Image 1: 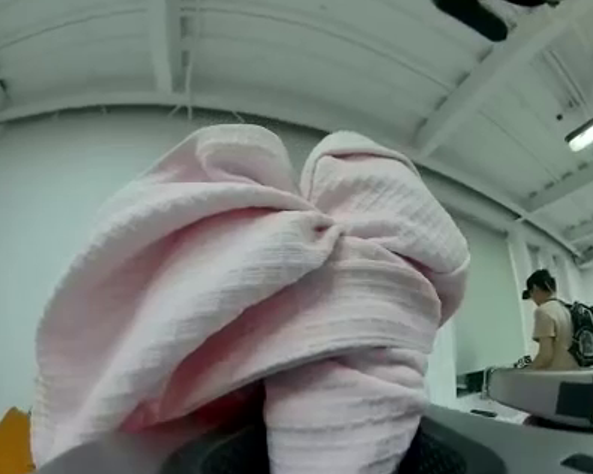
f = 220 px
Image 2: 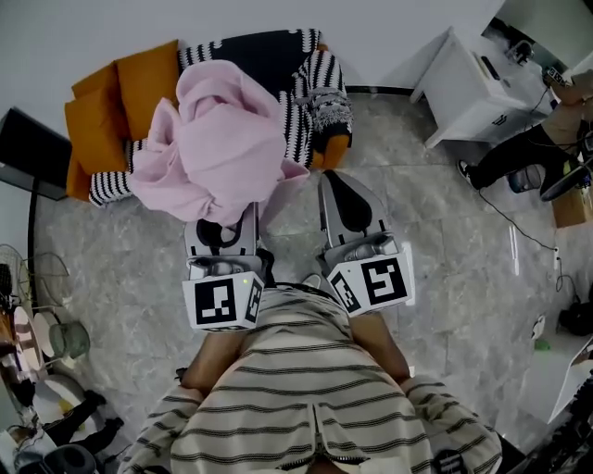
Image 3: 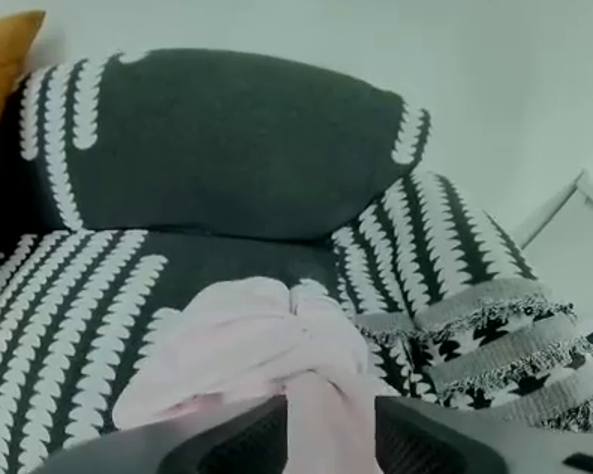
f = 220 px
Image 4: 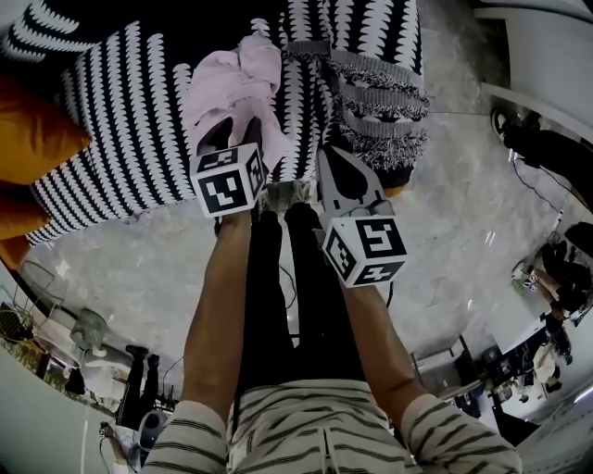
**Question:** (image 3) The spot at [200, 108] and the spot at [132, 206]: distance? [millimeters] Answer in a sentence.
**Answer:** The estimated distance from the spot at [132, 206] to the spot at [200, 108] is 195 mm.

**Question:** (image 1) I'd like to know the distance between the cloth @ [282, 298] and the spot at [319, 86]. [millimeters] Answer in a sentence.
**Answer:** Going straight from the cloth @ [282, 298] to the spot at [319, 86] covers 1702 mm.

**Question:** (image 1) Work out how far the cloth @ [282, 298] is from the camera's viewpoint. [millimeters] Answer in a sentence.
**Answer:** From where the picture was taken, the cloth @ [282, 298] is about 71 mm away.

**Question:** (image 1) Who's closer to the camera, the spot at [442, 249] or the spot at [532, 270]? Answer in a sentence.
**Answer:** Of the spot at [442, 249] and the spot at [532, 270], the camera is closer to the spot at [442, 249].

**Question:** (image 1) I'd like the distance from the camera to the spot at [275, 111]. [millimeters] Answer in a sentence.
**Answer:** The picture puts the spot at [275, 111] at a depth of 1436 mm.

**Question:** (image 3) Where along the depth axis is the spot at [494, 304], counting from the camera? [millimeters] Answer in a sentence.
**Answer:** The spot at [494, 304] has a depth from the camera of 178 mm.

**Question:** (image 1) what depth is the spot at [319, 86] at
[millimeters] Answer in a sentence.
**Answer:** The depth of the spot at [319, 86] is 1420 mm.

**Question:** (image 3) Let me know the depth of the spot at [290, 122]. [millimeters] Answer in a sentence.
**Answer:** The distance between the lens and the spot at [290, 122] is 346 mm.

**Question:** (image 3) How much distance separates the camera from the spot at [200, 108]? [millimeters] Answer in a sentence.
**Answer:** The z-distance from the camera to the spot at [200, 108] is 316 mm.

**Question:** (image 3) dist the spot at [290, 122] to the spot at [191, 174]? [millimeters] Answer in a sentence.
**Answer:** The distance of the spot at [290, 122] from the spot at [191, 174] is about 170 mm.

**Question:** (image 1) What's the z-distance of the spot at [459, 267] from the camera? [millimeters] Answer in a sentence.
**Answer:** Measured from the camera, the spot at [459, 267] is 83 mm away.

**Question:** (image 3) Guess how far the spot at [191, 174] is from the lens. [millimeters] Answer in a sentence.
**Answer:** The z-distance from the camera to the spot at [191, 174] is 354 mm.

